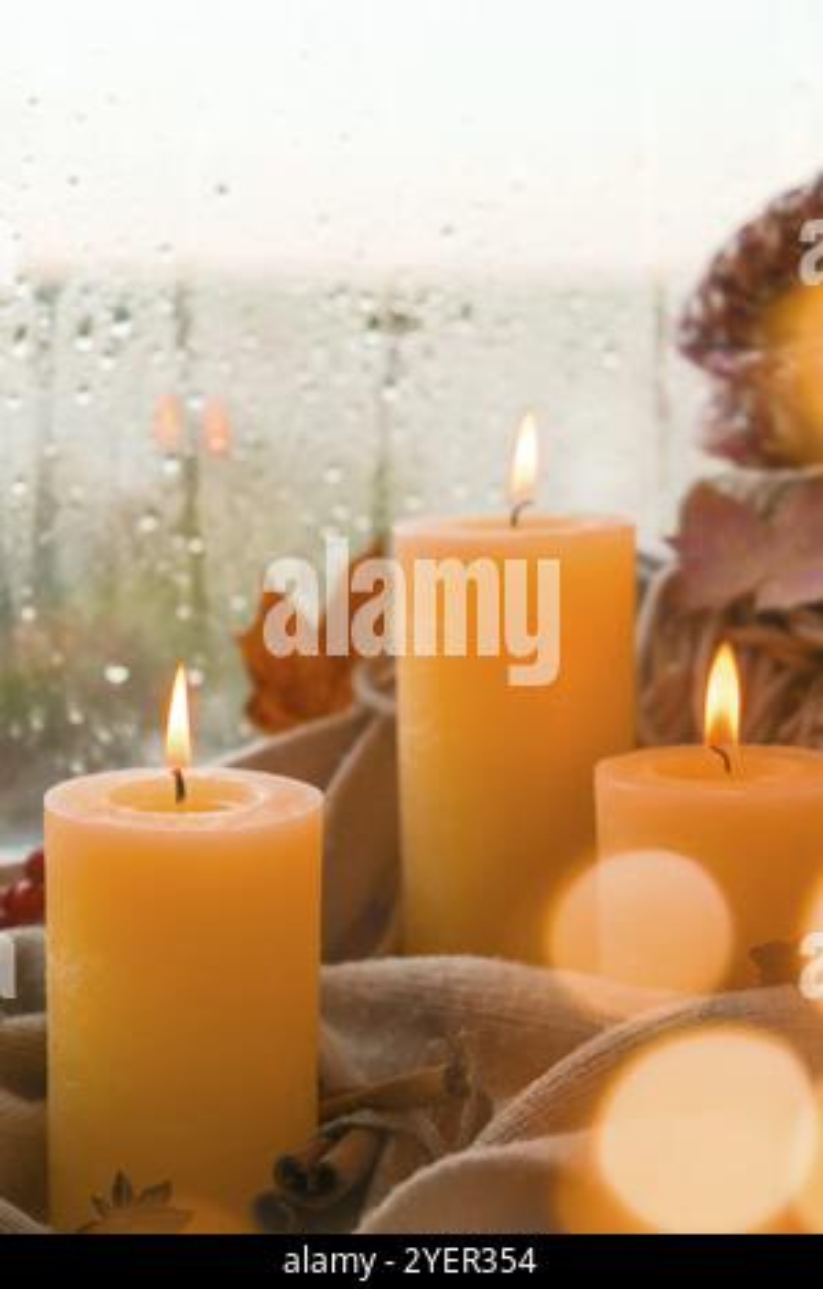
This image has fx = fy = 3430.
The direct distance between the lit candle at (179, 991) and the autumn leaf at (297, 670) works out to 31.5 cm.
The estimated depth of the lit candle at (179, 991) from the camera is 81.7 cm.
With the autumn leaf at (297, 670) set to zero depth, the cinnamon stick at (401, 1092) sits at -28.1 cm.
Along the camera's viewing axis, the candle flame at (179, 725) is 85.5 cm out.
